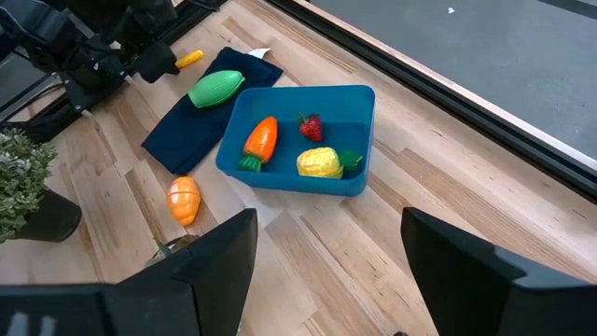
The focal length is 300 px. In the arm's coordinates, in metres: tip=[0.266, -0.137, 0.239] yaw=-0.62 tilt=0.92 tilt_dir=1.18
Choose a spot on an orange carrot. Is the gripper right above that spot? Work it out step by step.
Orange carrot: pixel (259, 143)
Going straight down, the gripper lands at: (383, 299)
Error right in the image ≈ -0.136 m
Error up in the image ≈ 0.194 m
Image right, in the arm's axes = (cos(yaw), sin(yaw)) = (cos(-0.62), sin(-0.62)) = (0.814, -0.581)
Image up, in the arm's axes = (-sin(yaw), cos(yaw)) = (0.581, 0.814)
Move = error right × image right + error up × image up = -0.136 × (0.814, -0.581) + 0.194 × (0.581, 0.814) = (0.002, 0.237) m
Goal = tip + move = (0.266, -0.137) + (0.002, 0.237) = (0.268, 0.100) m
Length of the move = √(0.002² + 0.237²) = 0.237 m
Lined up (within 0.02 m)? 0.237 ≥ 0.02, so no
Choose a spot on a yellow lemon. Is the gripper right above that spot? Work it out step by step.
Yellow lemon: pixel (319, 163)
Going straight down, the gripper lands at: (383, 299)
Error right in the image ≈ -0.051 m
Error up in the image ≈ 0.143 m
Image right, in the arm's axes = (cos(yaw), sin(yaw)) = (cos(-0.62), sin(-0.62)) = (0.814, -0.581)
Image up, in the arm's axes = (-sin(yaw), cos(yaw)) = (0.581, 0.814)
Move = error right × image right + error up × image up = -0.051 × (0.814, -0.581) + 0.143 × (0.581, 0.814) = (0.042, 0.146) m
Goal = tip + move = (0.266, -0.137) + (0.042, 0.146) = (0.308, 0.009) m
Length of the move = √(0.042² + 0.146²) = 0.152 m
Lined up (within 0.02 m)? 0.152 ≥ 0.02, so no
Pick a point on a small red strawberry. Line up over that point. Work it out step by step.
Small red strawberry: pixel (309, 126)
Going straight down, the gripper lands at: (383, 299)
Error right in the image ≈ -0.067 m
Error up in the image ≈ 0.211 m
Image right, in the arm's axes = (cos(yaw), sin(yaw)) = (cos(-0.62), sin(-0.62)) = (0.814, -0.581)
Image up, in the arm's axes = (-sin(yaw), cos(yaw)) = (0.581, 0.814)
Move = error right × image right + error up × image up = -0.067 × (0.814, -0.581) + 0.211 × (0.581, 0.814) = (0.068, 0.211) m
Goal = tip + move = (0.266, -0.137) + (0.068, 0.211) = (0.334, 0.074) m
Length of the move = √(0.068² + 0.211²) = 0.222 m
Lined up before moving (within 0.02 m)? 0.222 ≥ 0.02, so no
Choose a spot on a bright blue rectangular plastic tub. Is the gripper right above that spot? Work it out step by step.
Bright blue rectangular plastic tub: pixel (359, 112)
Going straight down, the gripper lands at: (383, 299)
Error right in the image ≈ -0.001 m
Error up in the image ≈ 0.225 m
Image right, in the arm's axes = (cos(yaw), sin(yaw)) = (cos(-0.62), sin(-0.62)) = (0.814, -0.581)
Image up, in the arm's axes = (-sin(yaw), cos(yaw)) = (0.581, 0.814)
Move = error right × image right + error up × image up = -0.001 × (0.814, -0.581) + 0.225 × (0.581, 0.814) = (0.130, 0.184) m
Goal = tip + move = (0.266, -0.137) + (0.130, 0.184) = (0.396, 0.047) m
Length of the move = √(0.130² + 0.184²) = 0.225 m
Lined up (within 0.02 m)? 0.225 ≥ 0.02, so no
